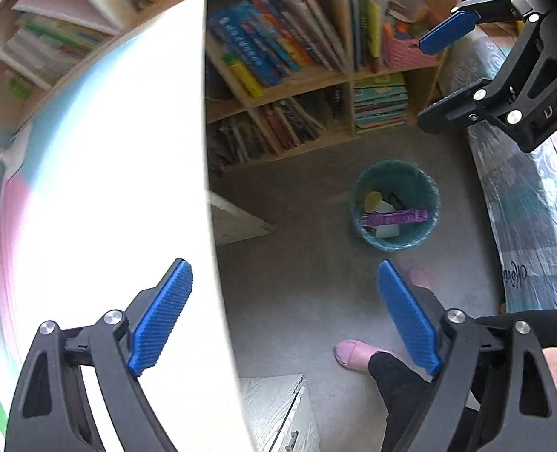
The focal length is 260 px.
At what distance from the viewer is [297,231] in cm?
94.7

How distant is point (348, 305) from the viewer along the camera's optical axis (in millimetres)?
865

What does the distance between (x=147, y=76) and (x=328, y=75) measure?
501 mm

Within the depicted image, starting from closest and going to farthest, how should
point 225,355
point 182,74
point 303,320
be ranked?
1. point 225,355
2. point 182,74
3. point 303,320

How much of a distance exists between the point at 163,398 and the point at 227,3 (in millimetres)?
653

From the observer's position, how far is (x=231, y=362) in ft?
0.613

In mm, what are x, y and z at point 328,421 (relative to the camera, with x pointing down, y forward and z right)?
(763, 794, 180)

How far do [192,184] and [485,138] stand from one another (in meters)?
0.810

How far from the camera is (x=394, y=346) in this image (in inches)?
31.39

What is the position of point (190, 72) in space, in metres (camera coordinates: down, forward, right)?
(-0.167, 0.242, -0.099)

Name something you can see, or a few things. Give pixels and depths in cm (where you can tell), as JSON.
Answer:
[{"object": "teal trash bin", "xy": [395, 205]}, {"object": "patterned cover", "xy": [539, 195]}, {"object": "bookshelf", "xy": [297, 55], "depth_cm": 57.4}]

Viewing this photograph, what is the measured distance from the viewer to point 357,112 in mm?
784

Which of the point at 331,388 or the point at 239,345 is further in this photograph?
the point at 239,345

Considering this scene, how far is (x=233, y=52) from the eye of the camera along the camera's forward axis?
493 mm

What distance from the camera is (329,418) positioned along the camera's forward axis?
0.796 meters

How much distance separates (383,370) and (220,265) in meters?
0.687

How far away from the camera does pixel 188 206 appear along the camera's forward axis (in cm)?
21.3

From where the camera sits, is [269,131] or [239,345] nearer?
[269,131]
